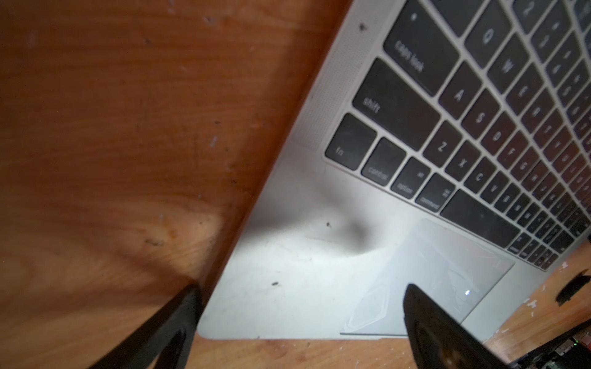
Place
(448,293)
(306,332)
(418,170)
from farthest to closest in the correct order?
1. (448,293)
2. (306,332)
3. (418,170)

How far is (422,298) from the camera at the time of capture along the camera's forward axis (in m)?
0.080

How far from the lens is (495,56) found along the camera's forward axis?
0.080 m

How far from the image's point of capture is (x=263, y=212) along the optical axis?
0.260 feet

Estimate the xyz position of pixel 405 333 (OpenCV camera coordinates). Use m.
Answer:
(0.082, 0.112, 0.160)

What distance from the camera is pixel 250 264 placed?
8.7cm

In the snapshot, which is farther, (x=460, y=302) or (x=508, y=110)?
(x=460, y=302)

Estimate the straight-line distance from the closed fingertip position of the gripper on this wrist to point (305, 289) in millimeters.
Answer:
9

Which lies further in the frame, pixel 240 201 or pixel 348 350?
pixel 348 350

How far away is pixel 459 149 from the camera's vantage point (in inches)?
3.76

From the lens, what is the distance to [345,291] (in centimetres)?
11.5

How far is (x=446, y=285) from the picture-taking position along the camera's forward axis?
150 mm

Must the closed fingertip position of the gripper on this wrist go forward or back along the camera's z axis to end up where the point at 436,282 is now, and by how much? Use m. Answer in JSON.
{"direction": "forward", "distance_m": 0.048}

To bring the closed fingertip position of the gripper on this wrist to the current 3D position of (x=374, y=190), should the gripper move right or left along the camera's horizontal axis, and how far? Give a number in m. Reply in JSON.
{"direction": "right", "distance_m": 0.033}

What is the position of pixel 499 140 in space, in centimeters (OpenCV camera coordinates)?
(9.8, -1.7, 10.1)

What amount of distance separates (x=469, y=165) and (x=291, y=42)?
100mm

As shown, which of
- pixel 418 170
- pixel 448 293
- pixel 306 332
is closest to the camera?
pixel 418 170

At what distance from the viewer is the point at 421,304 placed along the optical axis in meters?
0.078

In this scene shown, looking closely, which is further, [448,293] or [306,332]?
[448,293]

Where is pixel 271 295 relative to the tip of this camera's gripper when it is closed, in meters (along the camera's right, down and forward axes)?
(-0.013, 0.001, 0.003)

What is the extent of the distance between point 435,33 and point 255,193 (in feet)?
0.267

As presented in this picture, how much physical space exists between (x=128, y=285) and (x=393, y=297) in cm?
14.2

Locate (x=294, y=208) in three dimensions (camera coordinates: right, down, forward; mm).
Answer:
(-2, 11, 82)

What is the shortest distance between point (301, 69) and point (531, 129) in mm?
124

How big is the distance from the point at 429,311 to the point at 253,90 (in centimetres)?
9.5

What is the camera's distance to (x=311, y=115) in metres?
0.069

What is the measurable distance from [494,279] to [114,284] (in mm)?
254
